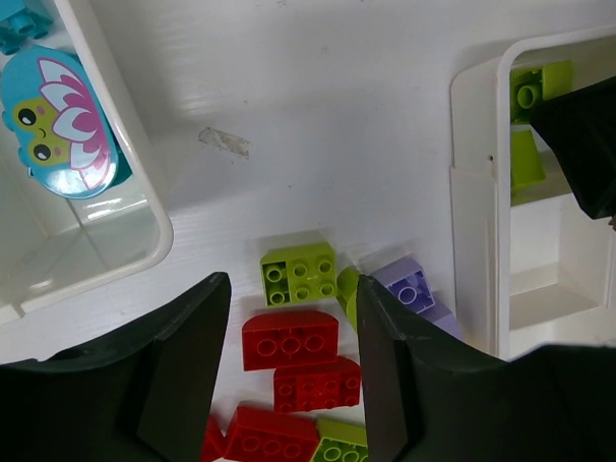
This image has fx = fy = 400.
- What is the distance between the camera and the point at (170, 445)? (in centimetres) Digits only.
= 8.8
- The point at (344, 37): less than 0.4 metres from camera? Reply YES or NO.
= YES
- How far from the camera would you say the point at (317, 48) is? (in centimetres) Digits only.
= 23.1
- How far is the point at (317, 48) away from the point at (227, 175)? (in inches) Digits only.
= 3.6
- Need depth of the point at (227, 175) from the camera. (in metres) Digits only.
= 0.243
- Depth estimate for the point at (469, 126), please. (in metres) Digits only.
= 0.232
